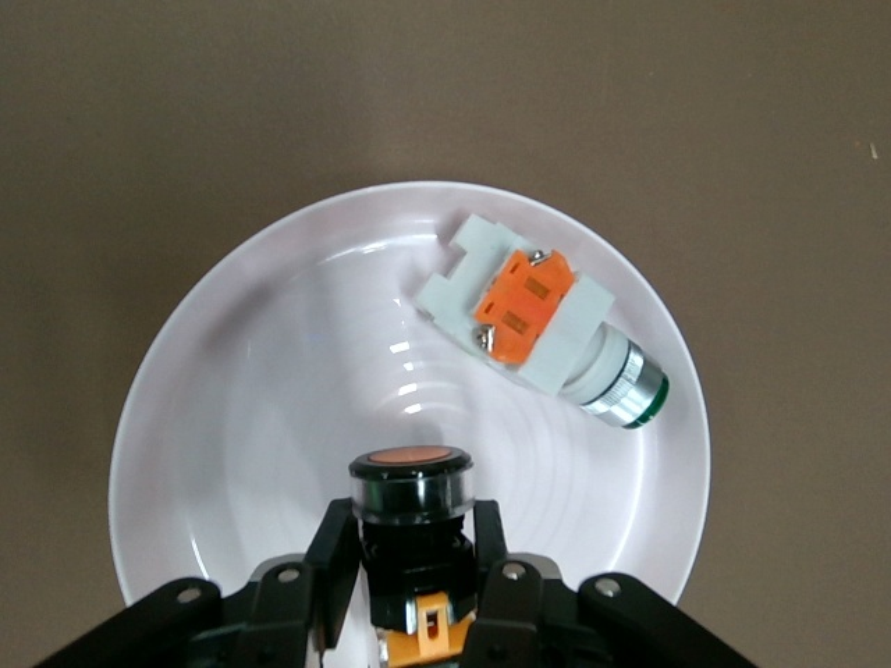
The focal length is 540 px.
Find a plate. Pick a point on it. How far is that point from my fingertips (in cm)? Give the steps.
Where the fingertips would meet: at (413, 532), depth: about 16.4 cm
Plate: at (298, 362), depth: about 16.7 cm
Ahead = object depth - fingertip depth = 16.7 - 16.4 = 0.3 cm
Right of the fingertips: about -3.6 cm
Down from the fingertips: about -5.2 cm
Straight-line distance = sqrt(ahead^2 + right^2 + down^2) = sqrt(0.3^2 + (-3.6)^2 + (-5.2)^2) = 6.3 cm
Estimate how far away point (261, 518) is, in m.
0.166
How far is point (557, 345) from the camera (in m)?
0.157
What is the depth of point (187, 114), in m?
0.160
